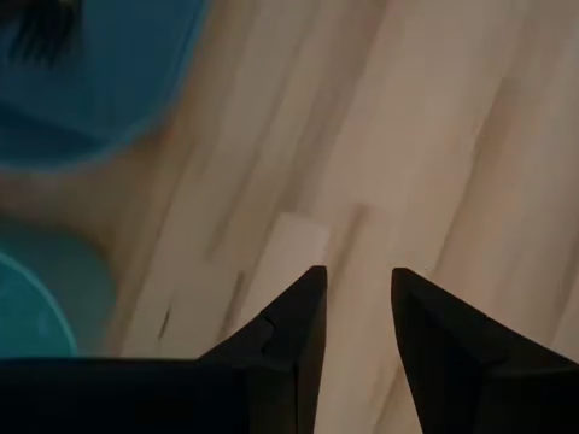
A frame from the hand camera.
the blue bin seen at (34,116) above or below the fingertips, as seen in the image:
above
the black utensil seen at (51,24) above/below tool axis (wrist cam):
up 8.7 cm
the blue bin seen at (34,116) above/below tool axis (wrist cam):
up 3.4 cm
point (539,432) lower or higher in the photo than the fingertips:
lower
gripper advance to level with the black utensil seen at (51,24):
16.6 cm
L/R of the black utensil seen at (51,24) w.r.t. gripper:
left
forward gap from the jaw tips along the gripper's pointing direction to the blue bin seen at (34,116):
14.7 cm
